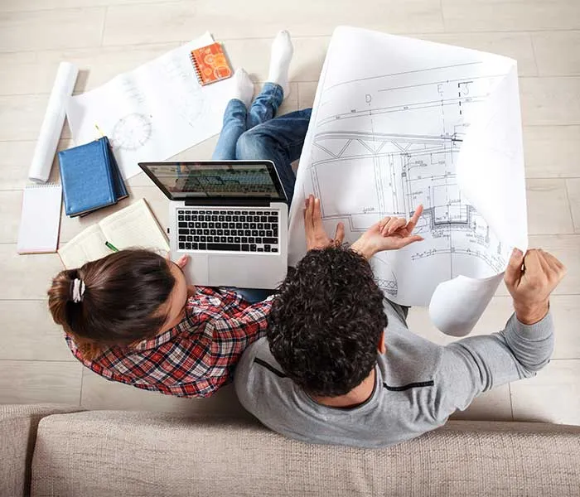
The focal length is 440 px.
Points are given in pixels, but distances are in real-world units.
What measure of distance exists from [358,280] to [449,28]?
1.05 metres

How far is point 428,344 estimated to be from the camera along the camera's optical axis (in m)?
0.80

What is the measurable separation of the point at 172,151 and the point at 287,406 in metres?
0.87

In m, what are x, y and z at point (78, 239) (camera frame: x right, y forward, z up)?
(-0.60, 1.26, 0.02)

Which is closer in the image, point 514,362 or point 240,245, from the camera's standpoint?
point 514,362

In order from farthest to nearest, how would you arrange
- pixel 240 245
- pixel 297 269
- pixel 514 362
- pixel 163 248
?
1. pixel 163 248
2. pixel 240 245
3. pixel 514 362
4. pixel 297 269

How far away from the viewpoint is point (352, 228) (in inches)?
38.0

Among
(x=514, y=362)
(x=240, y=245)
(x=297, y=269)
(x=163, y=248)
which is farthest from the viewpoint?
(x=163, y=248)

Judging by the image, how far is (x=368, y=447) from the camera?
78 centimetres

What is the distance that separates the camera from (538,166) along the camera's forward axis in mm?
1205

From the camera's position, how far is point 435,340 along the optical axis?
1113mm

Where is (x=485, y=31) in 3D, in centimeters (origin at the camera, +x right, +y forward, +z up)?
(57, 130, 63)

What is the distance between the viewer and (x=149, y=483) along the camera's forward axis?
0.83 m

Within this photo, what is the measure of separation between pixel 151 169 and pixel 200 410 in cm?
63

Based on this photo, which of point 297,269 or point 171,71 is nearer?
point 297,269

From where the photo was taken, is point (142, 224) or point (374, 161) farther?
point (142, 224)

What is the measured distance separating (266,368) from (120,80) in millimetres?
1070

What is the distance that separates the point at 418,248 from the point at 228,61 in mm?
854

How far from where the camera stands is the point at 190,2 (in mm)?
1418

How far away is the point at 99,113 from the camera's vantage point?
4.47 ft

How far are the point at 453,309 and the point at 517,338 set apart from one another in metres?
0.12

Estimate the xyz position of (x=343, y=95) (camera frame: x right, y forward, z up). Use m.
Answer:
(0.11, 0.91, 0.31)

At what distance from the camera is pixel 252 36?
1.38 meters
